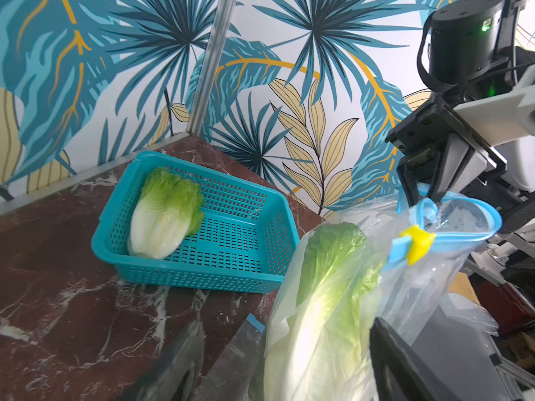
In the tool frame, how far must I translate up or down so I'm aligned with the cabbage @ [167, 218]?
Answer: down 12.2 cm
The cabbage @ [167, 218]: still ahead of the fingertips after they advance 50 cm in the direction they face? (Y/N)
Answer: N
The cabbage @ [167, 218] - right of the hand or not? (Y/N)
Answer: N
